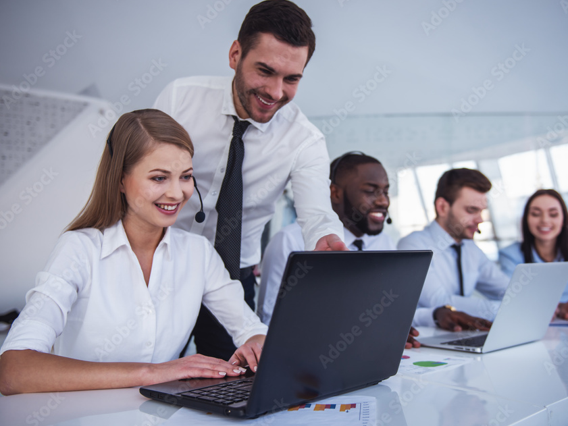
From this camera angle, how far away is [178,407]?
91 centimetres

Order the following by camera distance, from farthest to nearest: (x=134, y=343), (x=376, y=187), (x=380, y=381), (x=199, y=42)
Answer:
1. (x=199, y=42)
2. (x=376, y=187)
3. (x=134, y=343)
4. (x=380, y=381)

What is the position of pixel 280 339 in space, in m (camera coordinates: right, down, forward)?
(-0.01, 0.20, 0.80)

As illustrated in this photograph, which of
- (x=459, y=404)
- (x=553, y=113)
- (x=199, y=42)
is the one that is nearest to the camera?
(x=459, y=404)

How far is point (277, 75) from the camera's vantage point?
64.6 inches

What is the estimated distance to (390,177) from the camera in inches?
213

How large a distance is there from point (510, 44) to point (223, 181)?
3.76m

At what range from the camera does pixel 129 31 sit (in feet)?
12.0

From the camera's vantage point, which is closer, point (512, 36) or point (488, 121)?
point (512, 36)

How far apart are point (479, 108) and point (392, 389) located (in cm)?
510

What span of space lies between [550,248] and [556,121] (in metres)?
2.90

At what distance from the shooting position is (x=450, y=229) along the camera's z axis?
2.87 metres

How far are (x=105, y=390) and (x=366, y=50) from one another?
160 inches

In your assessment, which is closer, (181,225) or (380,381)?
(380,381)

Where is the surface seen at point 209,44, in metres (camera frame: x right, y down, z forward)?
(-0.58, -1.32, 3.91)

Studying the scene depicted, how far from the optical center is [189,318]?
1.45 m

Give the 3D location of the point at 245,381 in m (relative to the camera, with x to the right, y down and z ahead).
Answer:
(-0.08, 0.34, 1.02)

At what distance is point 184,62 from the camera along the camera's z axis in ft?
13.5

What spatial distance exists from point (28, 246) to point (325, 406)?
12.9 feet

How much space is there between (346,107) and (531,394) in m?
4.62

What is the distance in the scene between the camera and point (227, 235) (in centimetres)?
171

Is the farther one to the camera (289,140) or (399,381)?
(289,140)

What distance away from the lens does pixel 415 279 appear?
1002 millimetres
